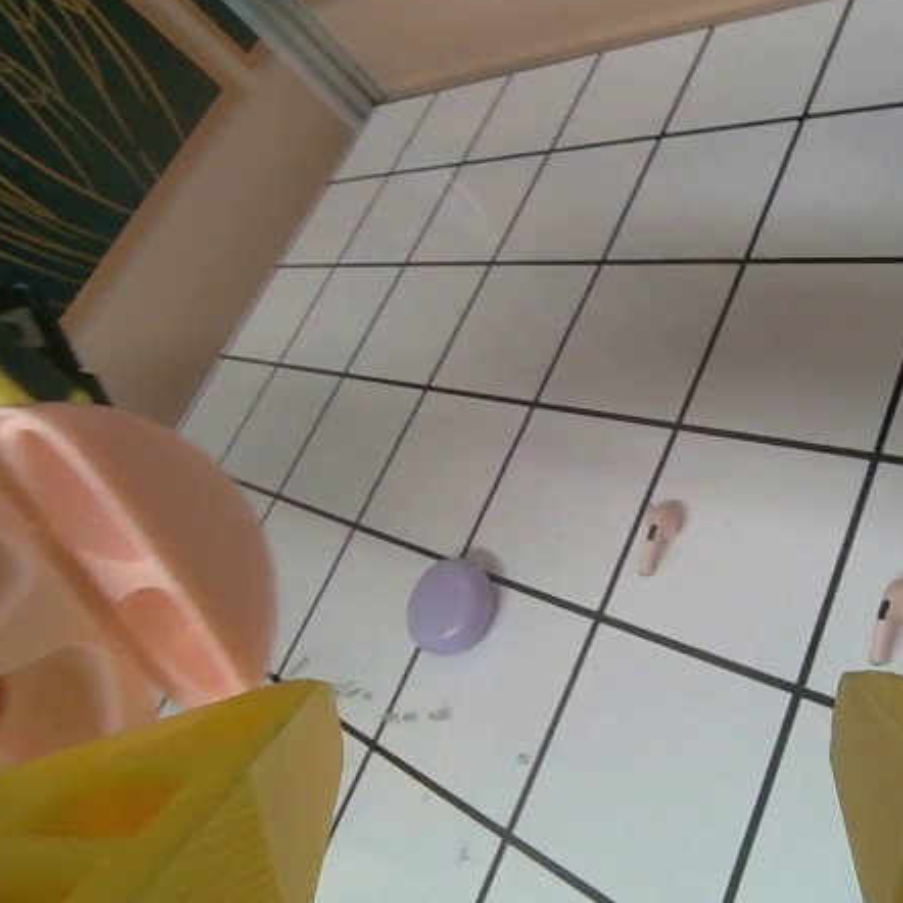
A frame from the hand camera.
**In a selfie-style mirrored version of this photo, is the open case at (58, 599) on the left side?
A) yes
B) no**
B) no

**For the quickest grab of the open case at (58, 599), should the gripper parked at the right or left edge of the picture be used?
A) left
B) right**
A) left

